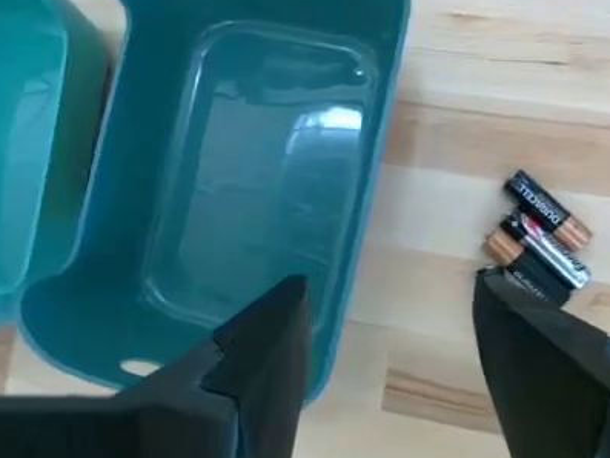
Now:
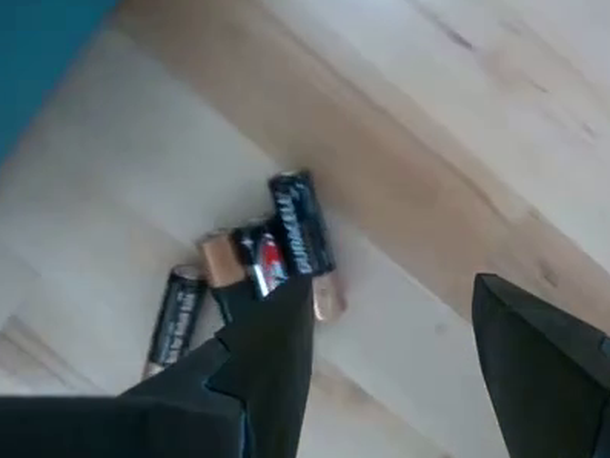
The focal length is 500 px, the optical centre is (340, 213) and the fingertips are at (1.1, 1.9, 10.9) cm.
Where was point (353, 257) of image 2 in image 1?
[575, 205]
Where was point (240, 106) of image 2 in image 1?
[461, 162]
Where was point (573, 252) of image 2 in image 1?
out of view
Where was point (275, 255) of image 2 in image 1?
[534, 223]
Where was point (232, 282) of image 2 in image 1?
[517, 255]
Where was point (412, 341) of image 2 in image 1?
out of view
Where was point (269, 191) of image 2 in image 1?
[506, 193]
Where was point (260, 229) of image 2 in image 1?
[516, 214]
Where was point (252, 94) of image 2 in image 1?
[464, 152]
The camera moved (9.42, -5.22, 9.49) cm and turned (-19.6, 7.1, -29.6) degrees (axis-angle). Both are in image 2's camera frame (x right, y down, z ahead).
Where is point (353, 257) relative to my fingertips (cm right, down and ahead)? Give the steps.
Same point in image 1: (575, 205)
Lens distortion: small
With the camera's turn undone = (575, 205) rotated by (19.6, -7.1, 29.6) degrees = (527, 142)
Disparity in x = 527 - 353 = 174 px
Pixels from centre = 527 - 340 = 187 px
Depth = (focal length × move right - pixels from centre × move ahead) / disparity = (500 × 9.42 - 187 × 9.49) / 174 = (4710 - 1774.63) / 174 = 2935.37 / 174 = 16.9 cm
Right of the camera = (x - centre x) × depth / focal length = (353 - 340) × 16.9 / 500 = 0.4 cm
Down from the camera = (y - centre y) × depth / focal length = (257 - 213) × 16.9 / 500 = 1.5 cm
Offset = (right, down, depth) - fingertips = (0.4, 1.5, 16.9) - (1.1, 1.9, 10.9) = (-0.7, -0.4, 6.0) cm
Between the fingers? no
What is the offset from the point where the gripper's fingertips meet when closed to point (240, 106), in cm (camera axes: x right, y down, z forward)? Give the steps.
Same point in image 1: (461, 162)
Lens distortion: small
With the camera's turn undone = (461, 162) rotated by (19.6, -7.1, 29.6) degrees = (460, 45)
Disparity in x = 460 - 240 = 220 px
Pixels from centre = 460 - 340 = 120 px
Depth = (focal length × move right - pixels from centre × move ahead) / disparity = (500 × 9.42 - 120 × 9.49) / 220 = (4710 - 1138.8) / 220 = 3571.2 / 220 = 16.2 cm
Right of the camera = (x - centre x) × depth / focal length = (240 - 340) × 16.2 / 500 = -3.2 cm
Down from the camera = (y - centre y) × depth / focal length = (106 - 213) × 16.2 / 500 = -3.5 cm
Offset = (right, down, depth) - fingertips = (-3.2, -3.5, 16.2) - (1.1, 1.9, 10.9) = (-4.3, -5.4, 5.3) cm
Between the fingers? no
